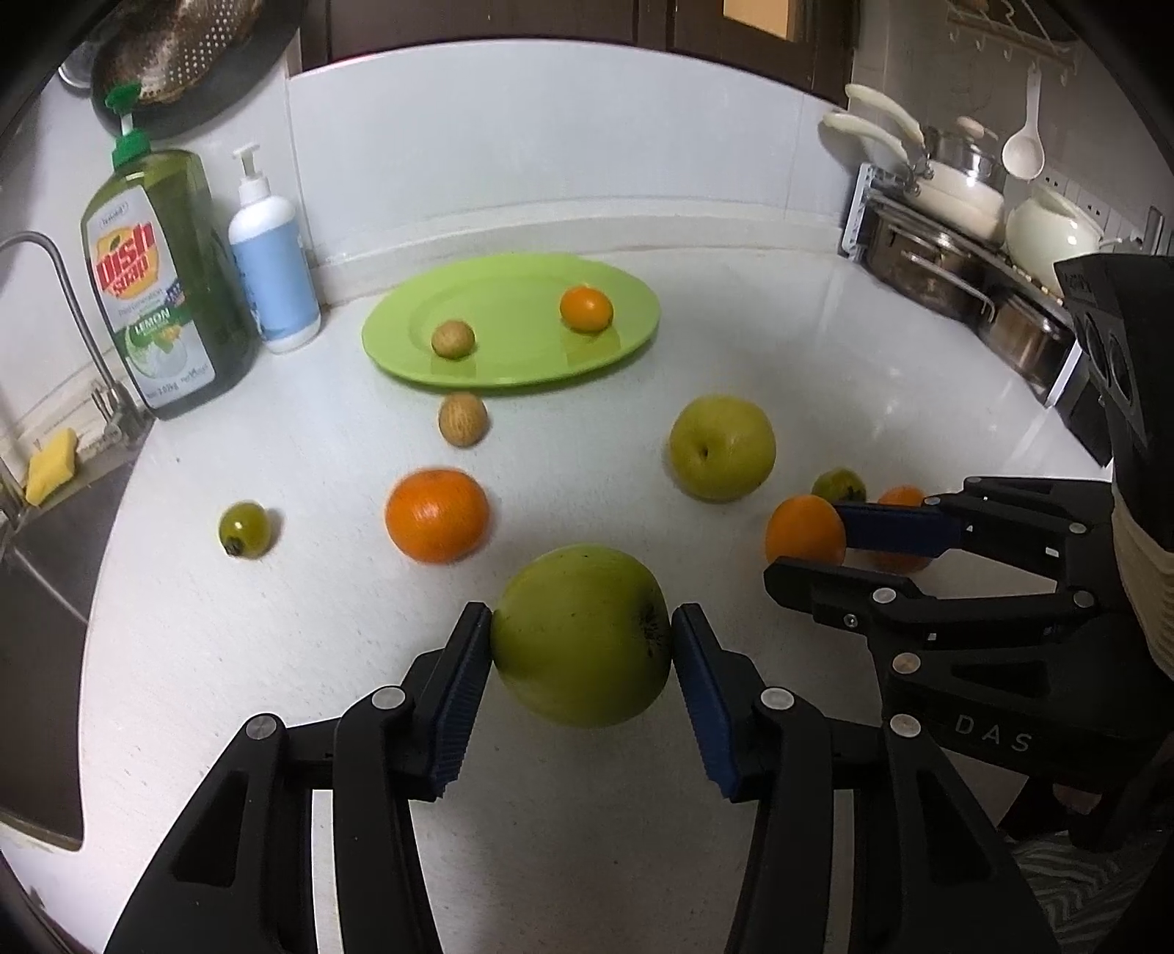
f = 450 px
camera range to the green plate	26.7 cm
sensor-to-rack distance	47.8 cm
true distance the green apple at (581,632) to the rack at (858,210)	73.0 cm
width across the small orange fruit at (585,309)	3.8 cm
